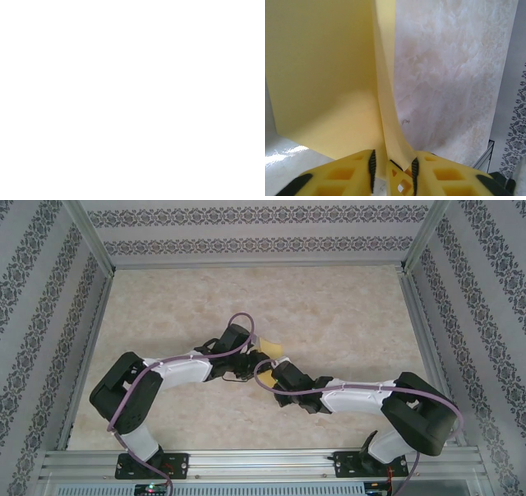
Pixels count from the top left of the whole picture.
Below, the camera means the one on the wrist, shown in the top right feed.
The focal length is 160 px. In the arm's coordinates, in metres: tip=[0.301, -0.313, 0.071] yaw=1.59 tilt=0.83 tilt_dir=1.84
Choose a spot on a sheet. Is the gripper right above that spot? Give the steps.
Sheet: pixel (322, 69)
Where the gripper would land: (344, 129)
Offset right in the image ≈ -0.013 m
Offset up in the image ≈ 0.049 m
Image right, in the arm's axes = (cos(yaw), sin(yaw)) = (cos(1.59), sin(1.59)) = (-0.019, 1.000)
Image up, in the arm's axes = (-sin(yaw), cos(yaw)) = (-1.000, -0.019)
Move = offset right × image right + offset up × image up = -0.013 × (-0.019, 1.000) + 0.049 × (-1.000, -0.019) = (-0.049, -0.014) m
New position = tip + move = (0.301, -0.313) + (-0.049, -0.014) = (0.252, -0.327) m
Length of the move = √((-0.049)² + (-0.014)²) = 0.051 m
Lined up (within 0.02 m)? 0.051 ≥ 0.02, so no
